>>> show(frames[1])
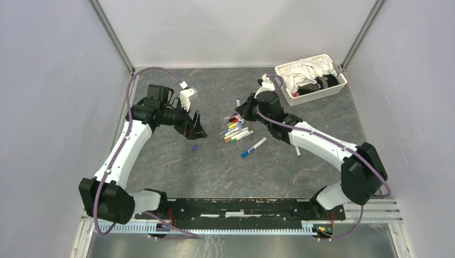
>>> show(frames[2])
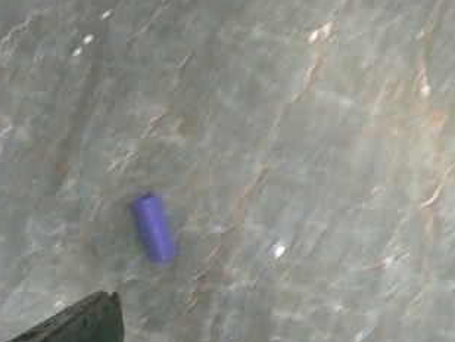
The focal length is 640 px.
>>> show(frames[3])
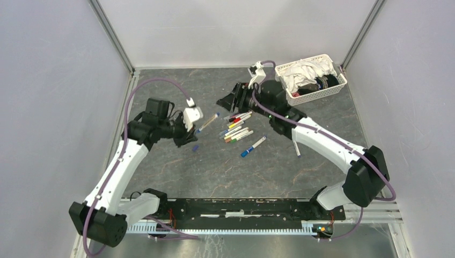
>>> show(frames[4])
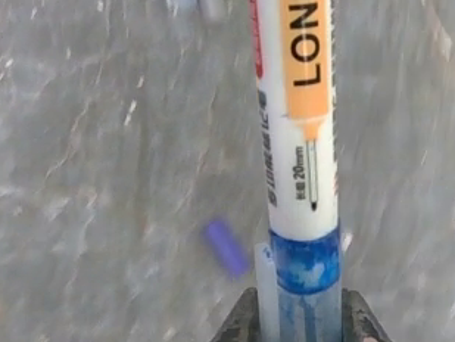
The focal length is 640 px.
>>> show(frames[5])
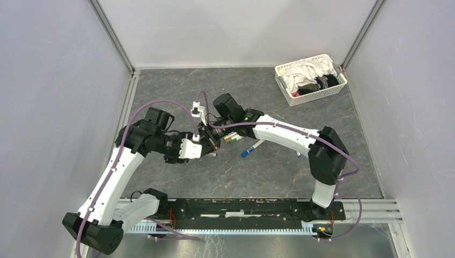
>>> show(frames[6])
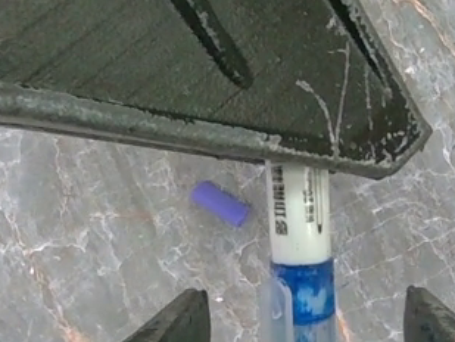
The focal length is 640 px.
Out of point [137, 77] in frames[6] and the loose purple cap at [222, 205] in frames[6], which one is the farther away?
The loose purple cap at [222, 205] in frames[6].
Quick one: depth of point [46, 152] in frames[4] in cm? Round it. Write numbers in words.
Thirty-six centimetres.
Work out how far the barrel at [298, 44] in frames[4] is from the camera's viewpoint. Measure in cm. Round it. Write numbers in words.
Eight centimetres.
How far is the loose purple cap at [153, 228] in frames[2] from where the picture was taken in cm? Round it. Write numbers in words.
Thirty centimetres.
